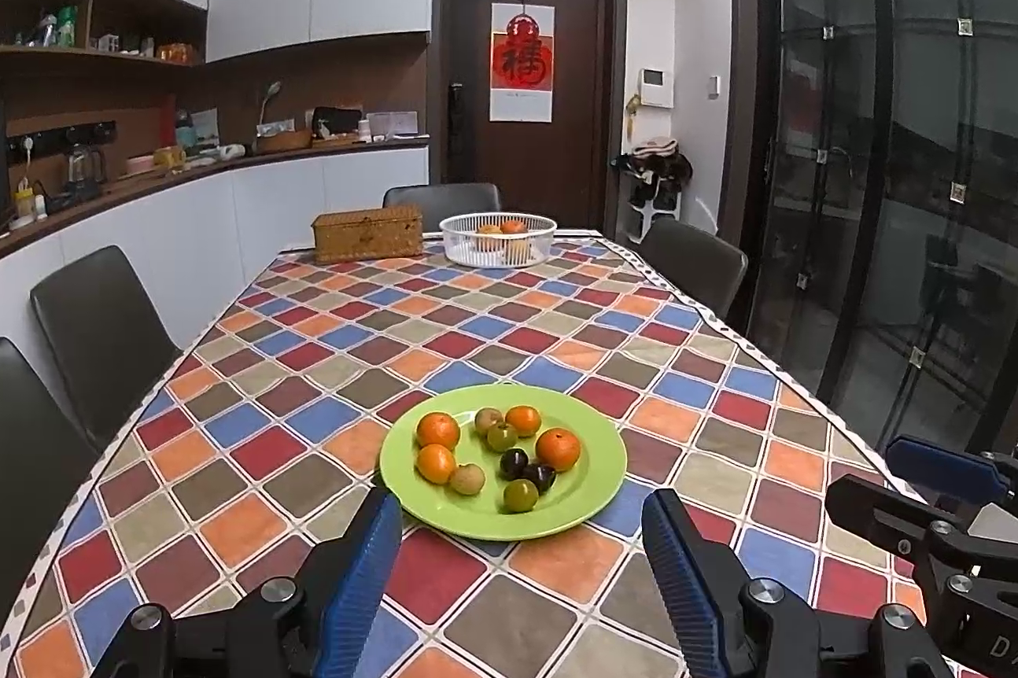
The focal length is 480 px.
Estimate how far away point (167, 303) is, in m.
1.228
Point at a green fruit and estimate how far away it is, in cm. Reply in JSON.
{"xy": [520, 493], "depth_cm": 36.9}
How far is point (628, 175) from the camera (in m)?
2.315
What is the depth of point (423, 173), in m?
1.939
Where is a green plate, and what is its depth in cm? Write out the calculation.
Position in the image: (595, 479)
Endpoints: (380, 471), (625, 452)
Size in the image = √((625 - 380)² + (471 - 452)²) = 246 px
Real size ≈ 21.7 cm
Distance from the camera = focal length × real size / size in the image = 480 × 21.7 / 246 = 42.3 cm
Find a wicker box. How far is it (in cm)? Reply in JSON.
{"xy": [363, 234], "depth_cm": 101.9}
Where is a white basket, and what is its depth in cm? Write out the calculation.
Position in the image: (472, 248)
Endpoints: (443, 239), (552, 239)
Size in the image = 552 - 443 = 109 px
Real size ≈ 23.3 cm
Distance from the camera = focal length × real size / size in the image = 480 × 23.3 / 109 = 102.6 cm
